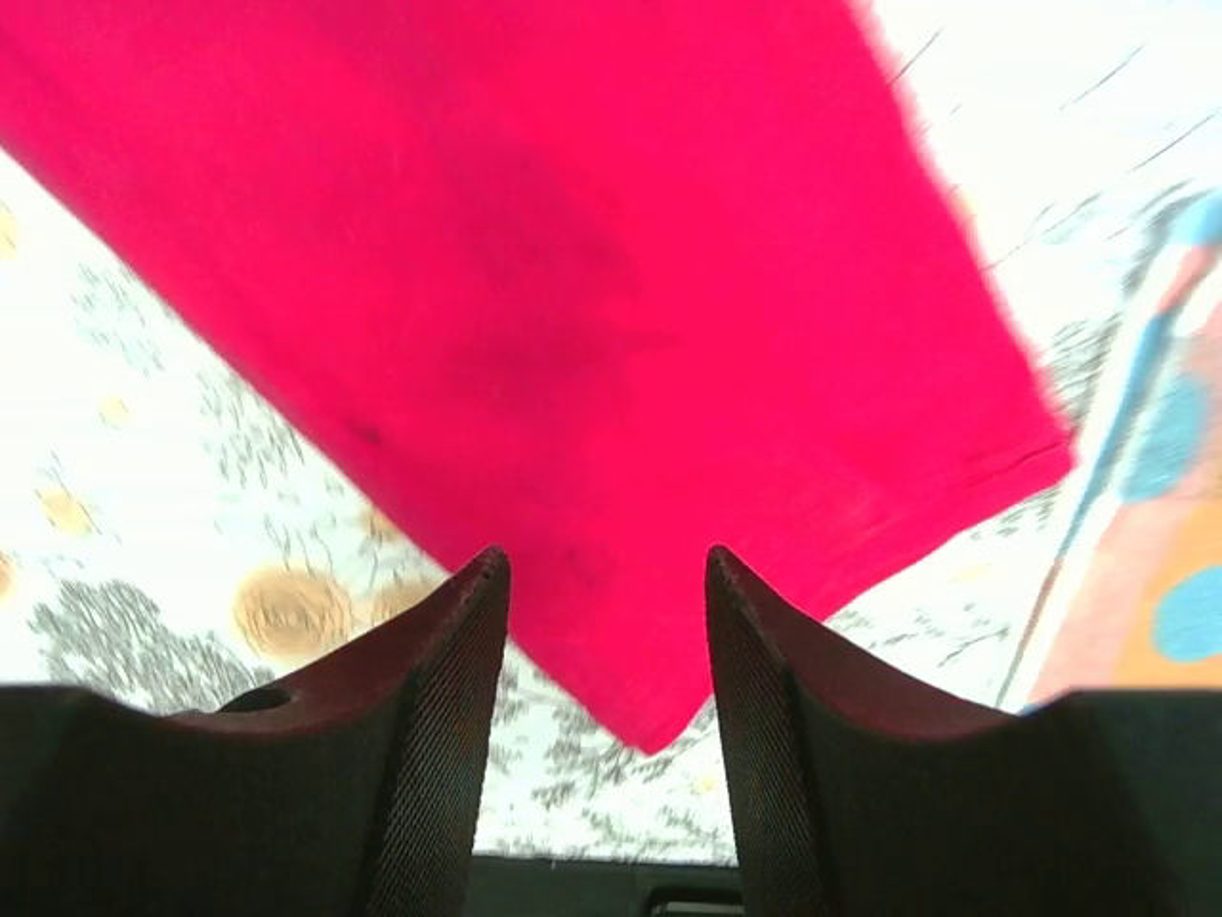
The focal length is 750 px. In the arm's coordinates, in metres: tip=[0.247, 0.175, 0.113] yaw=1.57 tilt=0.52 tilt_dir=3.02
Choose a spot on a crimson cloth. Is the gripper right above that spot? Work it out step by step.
Crimson cloth: pixel (608, 277)
Going straight down, the gripper lands at: (589, 418)
Error right in the picture ≈ 0.007 m
Error up in the picture ≈ 0.045 m
Picture right, in the arm's axes = (cos(yaw), sin(yaw)) = (cos(1.57), sin(1.57)) = (0.001, 1.000)
Picture up, in the arm's axes = (-sin(yaw), cos(yaw)) = (-1.000, 0.001)
Move = error right × picture right + error up × picture up = 0.007 × (0.001, 1.000) + 0.045 × (-1.000, 0.001) = (-0.045, 0.007) m
New position = tip + move = (0.247, 0.175) + (-0.045, 0.007) = (0.202, 0.182) m
Length of the move = √((-0.045)² + 0.007²) = 0.046 m
Lined up (within 0.02 m)? 0.046 ≥ 0.02, so no
